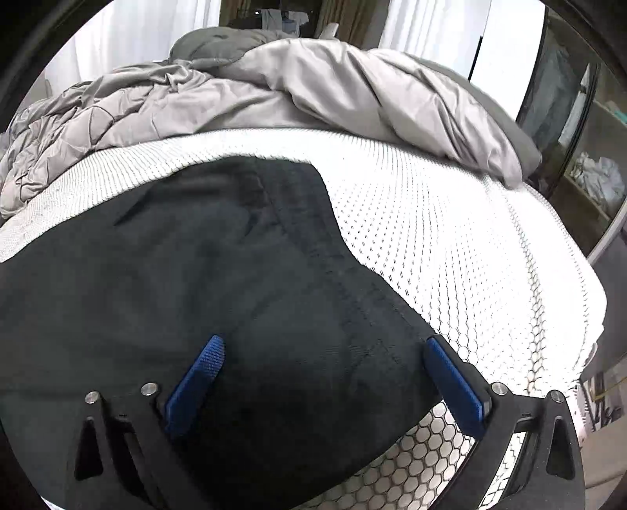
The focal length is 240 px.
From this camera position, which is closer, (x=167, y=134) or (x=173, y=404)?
(x=173, y=404)

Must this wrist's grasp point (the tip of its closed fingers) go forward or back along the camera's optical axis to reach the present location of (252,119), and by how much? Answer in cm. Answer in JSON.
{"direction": "forward", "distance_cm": 25.2}

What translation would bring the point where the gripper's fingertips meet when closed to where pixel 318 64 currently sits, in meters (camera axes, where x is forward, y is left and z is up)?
(0.190, 0.006, 0.401)

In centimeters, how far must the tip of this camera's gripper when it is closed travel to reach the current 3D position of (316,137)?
38.5

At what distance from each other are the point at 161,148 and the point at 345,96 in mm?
364

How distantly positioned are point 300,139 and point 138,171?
308mm

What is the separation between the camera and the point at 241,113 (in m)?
0.38

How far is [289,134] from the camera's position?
0.40m

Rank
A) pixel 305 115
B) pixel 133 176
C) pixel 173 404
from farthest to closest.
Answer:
pixel 305 115, pixel 133 176, pixel 173 404

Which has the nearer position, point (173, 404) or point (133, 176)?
point (173, 404)

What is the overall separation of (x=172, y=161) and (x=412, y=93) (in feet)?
1.40

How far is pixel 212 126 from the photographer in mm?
377

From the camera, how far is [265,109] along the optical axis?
14.81 inches

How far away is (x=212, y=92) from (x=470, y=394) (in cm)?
55.4

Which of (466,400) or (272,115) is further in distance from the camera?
(272,115)

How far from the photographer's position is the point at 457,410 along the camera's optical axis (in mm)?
69

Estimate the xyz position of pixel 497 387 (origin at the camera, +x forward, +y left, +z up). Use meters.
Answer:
(0.062, -0.066, -0.045)

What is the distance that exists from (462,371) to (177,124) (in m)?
0.55

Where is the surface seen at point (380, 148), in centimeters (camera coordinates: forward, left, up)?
(40.4, -11.3, 22.2)

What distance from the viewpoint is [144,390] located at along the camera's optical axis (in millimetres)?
60

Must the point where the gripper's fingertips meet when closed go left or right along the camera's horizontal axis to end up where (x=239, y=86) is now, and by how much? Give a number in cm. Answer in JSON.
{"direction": "left", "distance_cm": 16.2}

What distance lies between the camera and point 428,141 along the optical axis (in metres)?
0.36

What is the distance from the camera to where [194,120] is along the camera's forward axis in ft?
1.18

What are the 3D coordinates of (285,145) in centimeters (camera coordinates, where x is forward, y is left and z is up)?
(37.6, 6.1, 21.0)

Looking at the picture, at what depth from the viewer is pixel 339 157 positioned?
372 millimetres

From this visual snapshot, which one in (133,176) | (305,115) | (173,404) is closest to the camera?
(173,404)

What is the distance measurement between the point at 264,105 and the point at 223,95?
0.296ft
